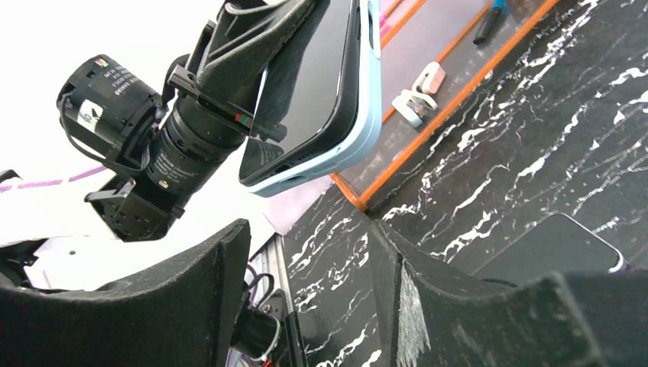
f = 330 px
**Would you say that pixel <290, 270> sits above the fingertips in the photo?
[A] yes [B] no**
[B] no

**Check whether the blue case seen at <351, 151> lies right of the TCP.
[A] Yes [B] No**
[A] Yes

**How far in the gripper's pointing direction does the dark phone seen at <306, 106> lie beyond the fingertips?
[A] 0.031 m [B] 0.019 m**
[B] 0.019 m

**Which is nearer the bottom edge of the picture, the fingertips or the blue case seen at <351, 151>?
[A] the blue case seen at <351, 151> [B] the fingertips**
[B] the fingertips

